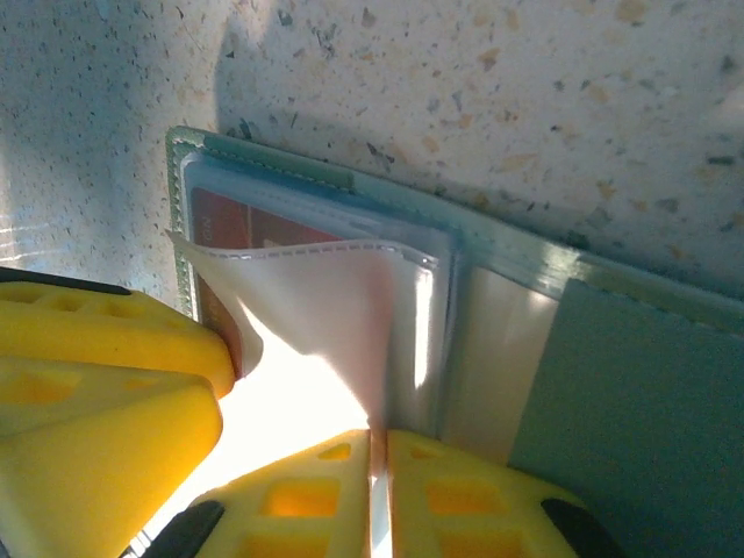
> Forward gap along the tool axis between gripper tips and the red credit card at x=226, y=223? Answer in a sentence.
The remaining forward travel before the fingers are even with the red credit card at x=226, y=223 is 3.2 cm.
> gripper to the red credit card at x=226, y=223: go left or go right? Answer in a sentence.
Aligning the TCP with the red credit card at x=226, y=223 requires a shift to the left.
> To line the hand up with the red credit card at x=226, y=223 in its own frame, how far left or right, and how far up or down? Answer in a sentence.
It's 3.6 cm to the left and 3.8 cm up in the gripper's frame.
